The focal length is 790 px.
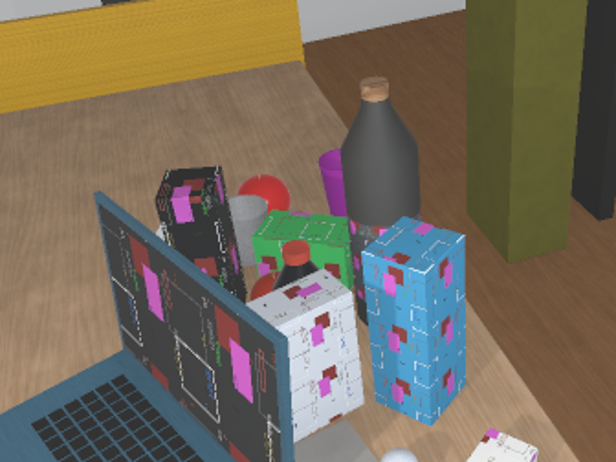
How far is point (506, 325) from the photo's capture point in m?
2.200

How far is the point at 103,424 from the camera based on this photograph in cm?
88.7

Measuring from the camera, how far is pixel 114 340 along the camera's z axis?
102.9cm

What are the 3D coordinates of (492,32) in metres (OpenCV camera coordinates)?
(0.515, -0.555, 2.178)

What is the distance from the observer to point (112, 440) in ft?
2.839

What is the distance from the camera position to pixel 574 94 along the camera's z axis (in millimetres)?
2179

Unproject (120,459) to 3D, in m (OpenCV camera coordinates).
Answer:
(-0.194, 0.239, 0.840)

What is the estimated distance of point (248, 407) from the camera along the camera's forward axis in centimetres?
73.8

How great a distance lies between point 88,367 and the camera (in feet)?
3.188

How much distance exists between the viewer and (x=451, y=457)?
0.797 meters

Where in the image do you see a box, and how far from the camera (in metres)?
[417, 318], 0.762 metres

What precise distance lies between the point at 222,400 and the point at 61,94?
1110mm

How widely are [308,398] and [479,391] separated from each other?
19.7 centimetres
